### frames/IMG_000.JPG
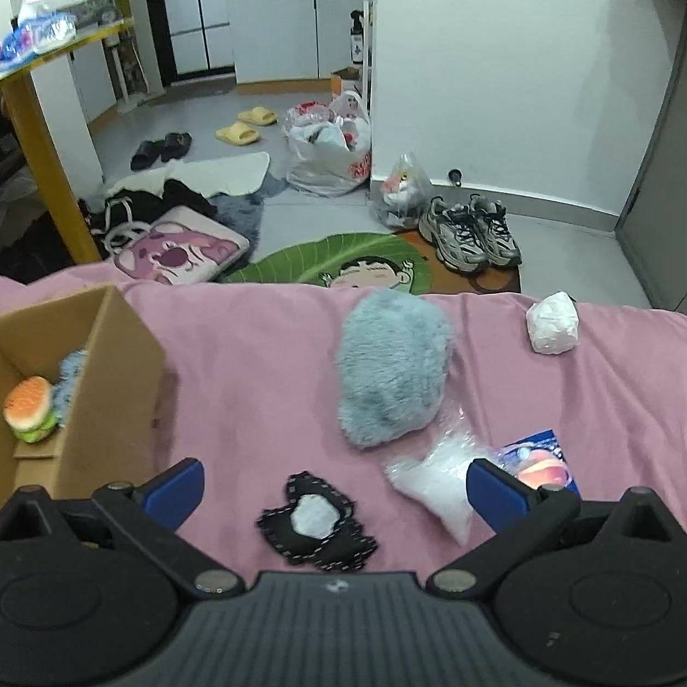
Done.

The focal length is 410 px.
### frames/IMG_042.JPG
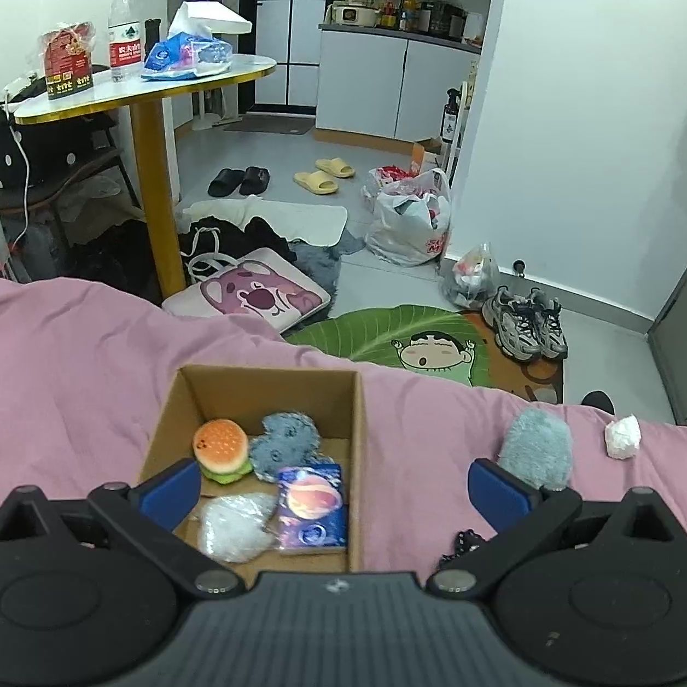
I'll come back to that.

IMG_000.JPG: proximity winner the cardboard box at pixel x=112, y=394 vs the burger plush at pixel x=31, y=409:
cardboard box
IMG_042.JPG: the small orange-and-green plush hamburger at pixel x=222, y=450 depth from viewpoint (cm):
34
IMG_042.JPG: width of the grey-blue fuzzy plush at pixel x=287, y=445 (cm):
6
